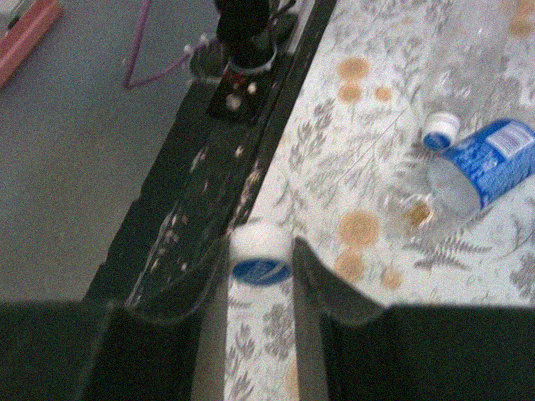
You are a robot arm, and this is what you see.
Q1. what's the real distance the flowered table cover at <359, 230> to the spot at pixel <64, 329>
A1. 31.9 cm

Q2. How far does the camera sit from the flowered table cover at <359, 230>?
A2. 33.0 cm

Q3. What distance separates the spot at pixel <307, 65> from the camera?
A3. 43.6 cm

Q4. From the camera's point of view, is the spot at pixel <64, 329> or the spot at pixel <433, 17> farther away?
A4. the spot at pixel <433, 17>

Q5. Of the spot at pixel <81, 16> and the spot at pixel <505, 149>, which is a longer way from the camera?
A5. the spot at pixel <81, 16>

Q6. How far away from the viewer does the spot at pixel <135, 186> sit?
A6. 40.3 cm

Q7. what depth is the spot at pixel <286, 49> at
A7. 45.1 cm

